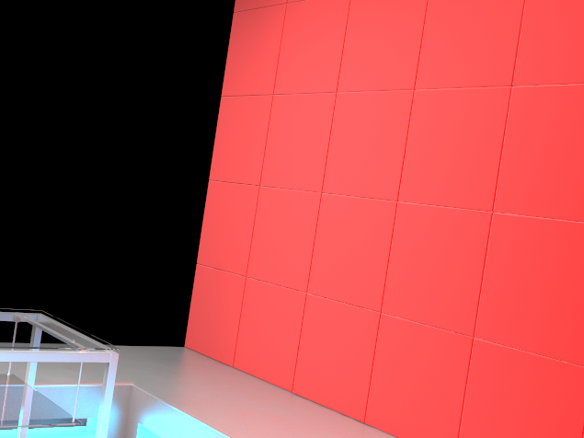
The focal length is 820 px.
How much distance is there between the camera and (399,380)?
3.55 metres

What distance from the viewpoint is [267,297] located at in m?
4.28

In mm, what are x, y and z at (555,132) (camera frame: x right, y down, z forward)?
(975, -320, 3121)

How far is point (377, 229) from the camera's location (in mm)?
3744

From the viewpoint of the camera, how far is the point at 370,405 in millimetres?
3664

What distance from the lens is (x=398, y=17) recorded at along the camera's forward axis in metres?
3.79

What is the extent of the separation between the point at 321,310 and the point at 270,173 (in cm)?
84

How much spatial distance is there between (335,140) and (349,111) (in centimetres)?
16

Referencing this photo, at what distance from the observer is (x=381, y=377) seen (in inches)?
143

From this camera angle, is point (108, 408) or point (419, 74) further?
point (419, 74)

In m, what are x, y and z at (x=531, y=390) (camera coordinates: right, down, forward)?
(0.87, 0.63, 3.08)

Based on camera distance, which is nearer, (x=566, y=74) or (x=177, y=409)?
(x=566, y=74)

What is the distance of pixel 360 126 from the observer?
3.89 m

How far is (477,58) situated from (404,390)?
1.42 metres

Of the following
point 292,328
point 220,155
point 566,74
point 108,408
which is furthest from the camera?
point 220,155

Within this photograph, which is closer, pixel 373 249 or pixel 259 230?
pixel 373 249

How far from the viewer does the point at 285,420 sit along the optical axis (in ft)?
11.5

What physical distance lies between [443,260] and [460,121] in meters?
0.58

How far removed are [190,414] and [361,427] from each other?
2.55ft

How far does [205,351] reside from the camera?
465 cm

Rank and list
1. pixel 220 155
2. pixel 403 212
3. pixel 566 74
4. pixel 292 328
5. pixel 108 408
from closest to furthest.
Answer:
1. pixel 108 408
2. pixel 566 74
3. pixel 403 212
4. pixel 292 328
5. pixel 220 155

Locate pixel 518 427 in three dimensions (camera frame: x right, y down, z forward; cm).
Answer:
(83, 77, 311)

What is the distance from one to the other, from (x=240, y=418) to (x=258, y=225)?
1267 millimetres
